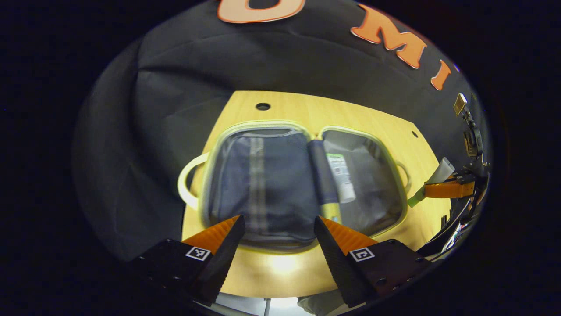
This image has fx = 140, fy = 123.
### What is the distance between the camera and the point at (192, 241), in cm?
7.8 centimetres.

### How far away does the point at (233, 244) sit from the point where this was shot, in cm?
10.3 centimetres.

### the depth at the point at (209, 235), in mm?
92 millimetres.

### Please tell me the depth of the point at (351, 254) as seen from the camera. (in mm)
62 millimetres.

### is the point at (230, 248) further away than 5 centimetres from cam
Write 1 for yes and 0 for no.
1

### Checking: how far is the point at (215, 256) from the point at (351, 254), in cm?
9.0 centimetres.

